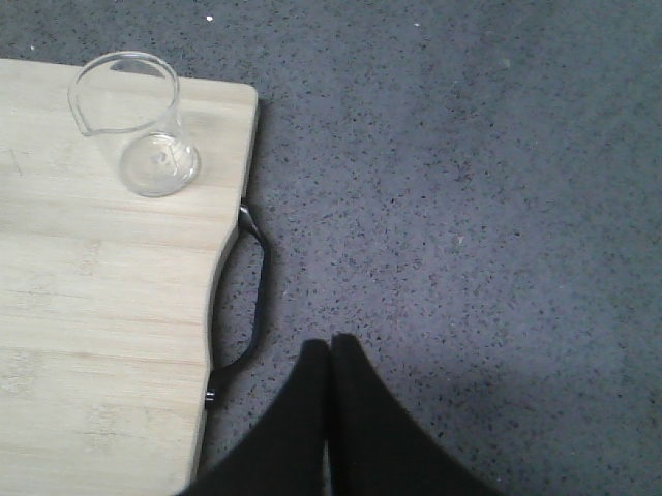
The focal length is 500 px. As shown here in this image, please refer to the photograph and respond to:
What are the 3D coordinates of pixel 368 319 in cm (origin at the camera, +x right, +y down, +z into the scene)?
(1.8, 4.5, 27.4)

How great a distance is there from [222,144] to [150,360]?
12.9 cm

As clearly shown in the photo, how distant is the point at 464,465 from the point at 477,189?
161mm

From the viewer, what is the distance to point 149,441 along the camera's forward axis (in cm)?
22.1

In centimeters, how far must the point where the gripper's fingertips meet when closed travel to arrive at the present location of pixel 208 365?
13.8

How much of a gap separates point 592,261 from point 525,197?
54 millimetres

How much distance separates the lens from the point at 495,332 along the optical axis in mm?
276

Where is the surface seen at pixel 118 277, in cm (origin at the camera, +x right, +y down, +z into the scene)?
(-10.9, 2.0, 25.5)

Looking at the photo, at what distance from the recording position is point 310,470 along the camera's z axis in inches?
2.63

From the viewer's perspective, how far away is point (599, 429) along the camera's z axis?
25.7 cm

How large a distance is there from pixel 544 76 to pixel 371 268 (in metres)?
0.204

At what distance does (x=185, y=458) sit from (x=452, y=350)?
0.461ft

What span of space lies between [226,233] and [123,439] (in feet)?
0.354

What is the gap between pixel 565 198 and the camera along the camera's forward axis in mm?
321

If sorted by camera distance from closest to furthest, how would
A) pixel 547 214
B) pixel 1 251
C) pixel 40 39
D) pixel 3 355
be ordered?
pixel 3 355 < pixel 1 251 < pixel 547 214 < pixel 40 39

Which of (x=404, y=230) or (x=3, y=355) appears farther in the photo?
(x=404, y=230)

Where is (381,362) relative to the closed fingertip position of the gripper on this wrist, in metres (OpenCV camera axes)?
(0.023, 0.033, 0.146)

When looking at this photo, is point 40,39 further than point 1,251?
Yes

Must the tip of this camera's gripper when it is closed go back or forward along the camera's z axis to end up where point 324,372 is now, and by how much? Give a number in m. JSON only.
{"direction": "back", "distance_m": 0.022}

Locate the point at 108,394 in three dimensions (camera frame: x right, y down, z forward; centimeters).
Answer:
(-10.2, 7.1, 22.9)

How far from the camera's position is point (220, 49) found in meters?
0.358

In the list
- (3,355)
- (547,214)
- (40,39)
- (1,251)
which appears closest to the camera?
(3,355)

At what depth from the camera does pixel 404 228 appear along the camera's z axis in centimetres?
30.2

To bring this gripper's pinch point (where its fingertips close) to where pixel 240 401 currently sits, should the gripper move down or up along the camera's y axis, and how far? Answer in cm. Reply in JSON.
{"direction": "down", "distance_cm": 4.9}

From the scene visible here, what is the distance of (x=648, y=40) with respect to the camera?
39.7cm

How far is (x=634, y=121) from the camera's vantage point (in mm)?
356

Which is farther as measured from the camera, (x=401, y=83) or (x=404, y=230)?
(x=401, y=83)
